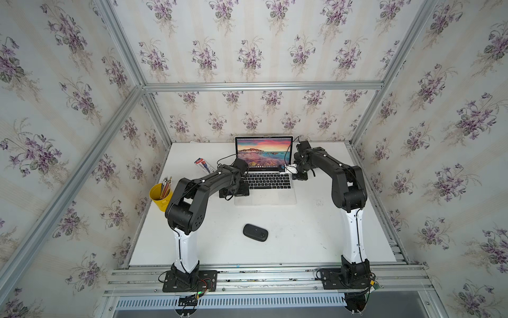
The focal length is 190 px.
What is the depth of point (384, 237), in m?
0.864
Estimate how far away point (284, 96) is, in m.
1.054
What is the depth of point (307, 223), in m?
0.901
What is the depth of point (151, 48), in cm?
84.6
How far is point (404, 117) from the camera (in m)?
0.897
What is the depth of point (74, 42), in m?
0.619
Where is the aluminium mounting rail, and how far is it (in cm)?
(120, 282), 75.3 cm
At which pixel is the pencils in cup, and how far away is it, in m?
(166, 185), 0.840 m
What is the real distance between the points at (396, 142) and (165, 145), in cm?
128.6
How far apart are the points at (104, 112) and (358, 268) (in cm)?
107.8
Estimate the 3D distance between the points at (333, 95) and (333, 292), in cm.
91.7
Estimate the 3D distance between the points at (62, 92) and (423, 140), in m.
1.303
